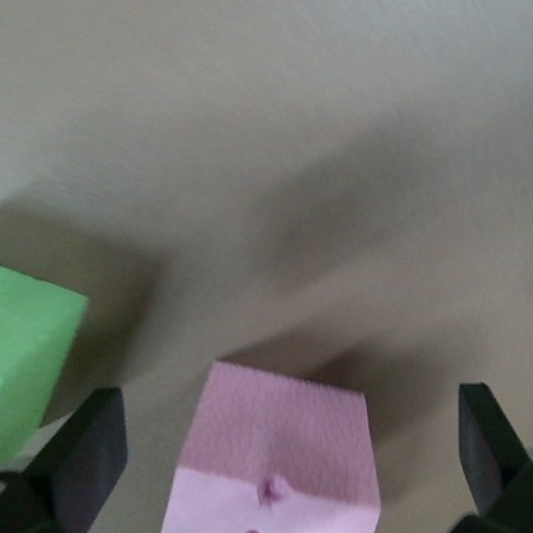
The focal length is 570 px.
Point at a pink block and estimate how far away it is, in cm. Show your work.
Pixel: (276, 455)
Edge pixels: (184, 448), (372, 448)
Span in the image = 372 - 184 = 188 px
Real span ≈ 6.2 cm
Distance from the camera = focal length × real span / span in the image = 570 × 6.2 / 188 = 18.8 cm
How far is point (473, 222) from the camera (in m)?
0.205
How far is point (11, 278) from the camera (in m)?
0.204
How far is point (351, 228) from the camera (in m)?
0.205
